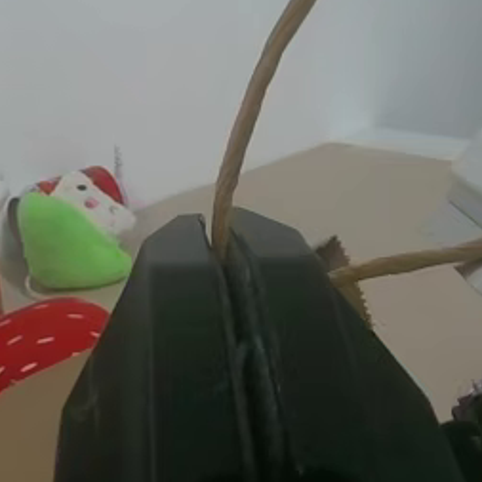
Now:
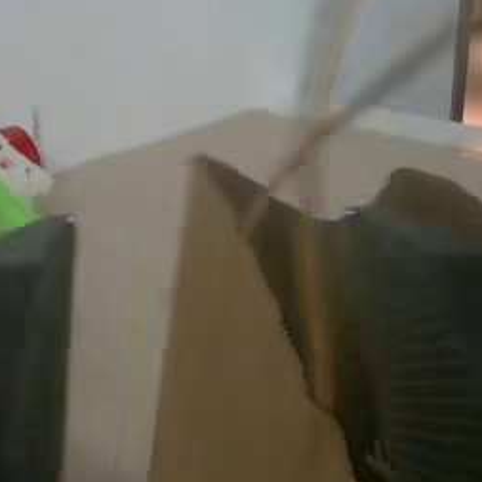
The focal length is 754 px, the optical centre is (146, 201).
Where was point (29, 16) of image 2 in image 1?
[110, 60]
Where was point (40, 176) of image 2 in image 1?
[123, 214]
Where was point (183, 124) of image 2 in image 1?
[260, 159]
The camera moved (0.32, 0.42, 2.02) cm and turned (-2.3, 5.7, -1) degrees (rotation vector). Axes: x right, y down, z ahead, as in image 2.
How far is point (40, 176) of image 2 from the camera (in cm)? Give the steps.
Match in image 1: (123, 214)
Lens distortion: small
Corrected for the turn = (123, 214) rotated by (2.3, -5.7, 1) degrees = (47, 183)
Shift in x = 47 - 40 = 7 px, too small to triangulate
Depth by eye ~ 52.5 cm
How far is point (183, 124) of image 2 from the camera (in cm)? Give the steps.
Match in image 1: (260, 159)
Lens distortion: small
Corrected for the turn = (260, 159) rotated by (2.3, -5.7, 1) degrees = (185, 130)
Shift in y = 130 - 124 = 6 px, too small to triangulate
Depth by eye ~ 77.7 cm
